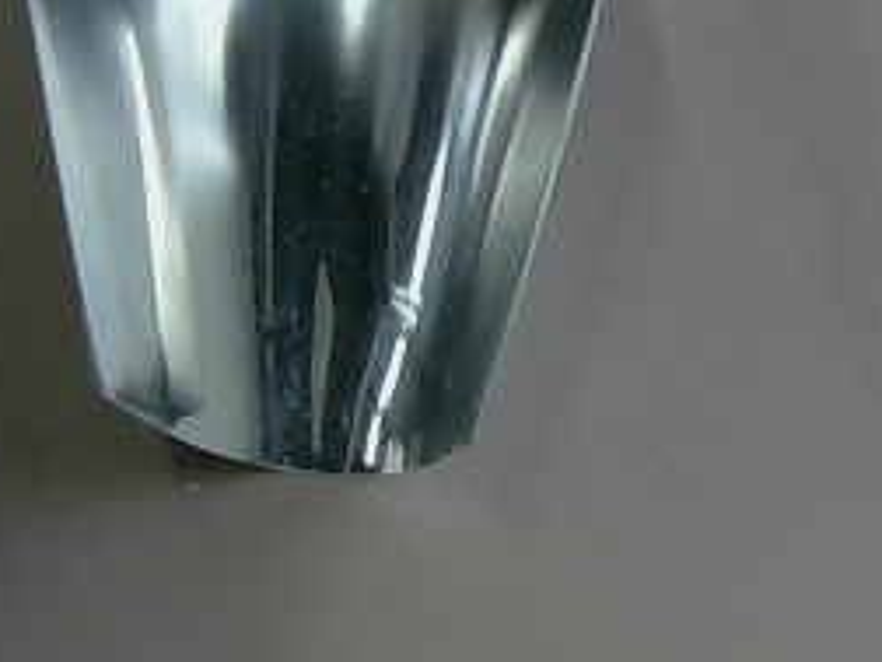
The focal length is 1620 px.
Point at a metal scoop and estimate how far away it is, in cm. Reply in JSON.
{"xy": [309, 64], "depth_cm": 27.9}
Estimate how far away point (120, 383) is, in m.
0.28
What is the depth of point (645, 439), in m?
0.31
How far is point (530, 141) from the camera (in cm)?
28.5
